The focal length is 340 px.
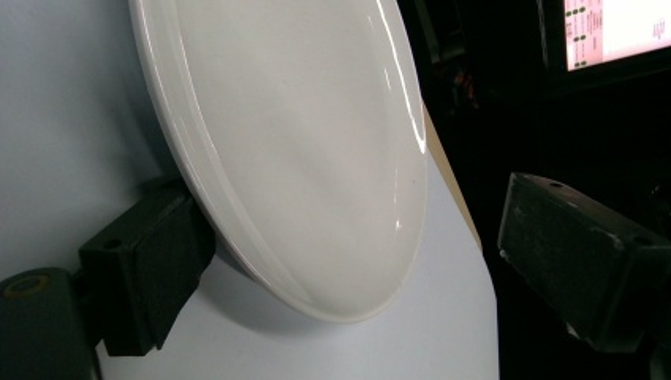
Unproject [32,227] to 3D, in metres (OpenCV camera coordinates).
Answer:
(-0.058, 0.007, 0.066)

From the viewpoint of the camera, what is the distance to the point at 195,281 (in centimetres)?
8.0

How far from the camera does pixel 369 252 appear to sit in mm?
177

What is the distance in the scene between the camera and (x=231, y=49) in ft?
0.372

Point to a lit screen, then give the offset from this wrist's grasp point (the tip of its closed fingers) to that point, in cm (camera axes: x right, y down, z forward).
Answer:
(614,30), offset (80.1, -46.5, 87.9)

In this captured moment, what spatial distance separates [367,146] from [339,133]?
1.17 inches

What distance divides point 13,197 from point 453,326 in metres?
0.324

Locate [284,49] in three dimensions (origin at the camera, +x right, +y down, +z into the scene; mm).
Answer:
(-21, -57, 138)

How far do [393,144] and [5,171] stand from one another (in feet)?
0.613

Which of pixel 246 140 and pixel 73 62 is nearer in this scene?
pixel 73 62

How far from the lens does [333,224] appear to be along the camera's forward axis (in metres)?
0.155

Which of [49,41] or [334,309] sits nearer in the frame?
[49,41]

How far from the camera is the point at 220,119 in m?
0.106

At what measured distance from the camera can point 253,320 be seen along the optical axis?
0.110m

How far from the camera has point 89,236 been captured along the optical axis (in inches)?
2.92

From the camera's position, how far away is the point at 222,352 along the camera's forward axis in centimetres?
9.9

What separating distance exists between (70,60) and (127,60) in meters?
0.013

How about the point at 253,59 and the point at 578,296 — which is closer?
the point at 578,296
